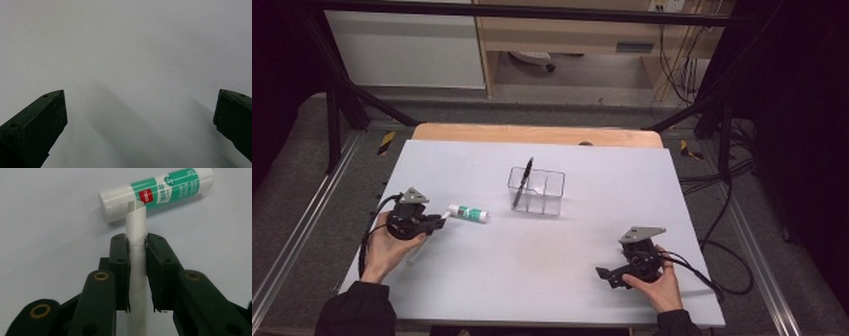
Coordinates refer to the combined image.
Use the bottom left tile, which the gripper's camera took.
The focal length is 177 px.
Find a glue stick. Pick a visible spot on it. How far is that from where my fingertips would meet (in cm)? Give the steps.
Where the fingertips would meet: pixel (133, 250), depth ≈ 11.4 cm
Glue stick: pixel (158, 192), depth ≈ 13.9 cm
Forward = object depth − fingertip depth = 13.9 − 11.4 = 2.5 cm
Right of the fingertips ≈ 2.1 cm
Down from the fingertips ≈ -4.4 cm
Total distance = √(forward² + right² + down²) = √(2.5² + 2.1² + (-4.4)²) = 5.5 cm
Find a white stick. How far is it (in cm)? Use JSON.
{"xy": [136, 247], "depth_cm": 9.9}
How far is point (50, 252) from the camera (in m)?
0.142
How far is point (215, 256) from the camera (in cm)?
14.5
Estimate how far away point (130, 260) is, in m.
0.097
